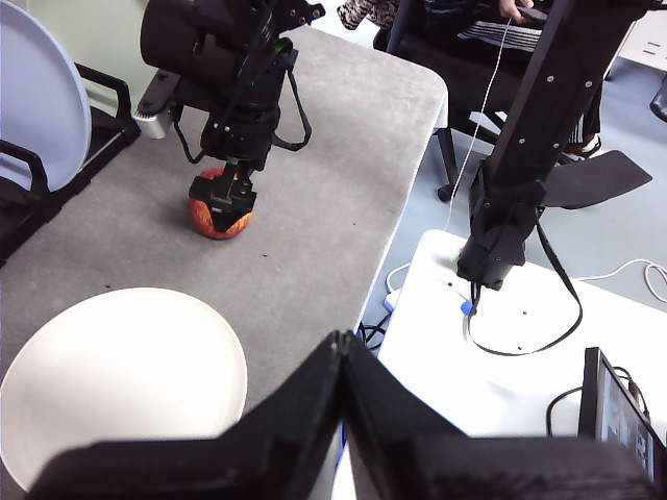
Operator: Depth-wise, the point at (369, 19) or the point at (260, 406): which comes first?
Robot: the point at (260, 406)
Operator: depth of the point at (631, 259)
In m, please. Roughly is fine.
Robot: around 1.78 m
Operator: From the camera, how far is the point at (576, 379) (m)? Roughly is fine.
Robot: around 0.52 m
Operator: Estimate the distance between the camera and the point at (263, 302). In m, please. Roughly is fine.
Robot: around 0.51 m
Operator: what depth is the point at (217, 126) at
In m, please. Roughly is fine.
Robot: around 0.42 m
Operator: How far is the point at (223, 234) from where the picture was taken (m)? Roughly is fine.
Robot: around 0.54 m
Operator: What's the straight distance from the point at (631, 259) over to the point at (369, 19) (m)? Roughly is fine.
Robot: around 1.31 m
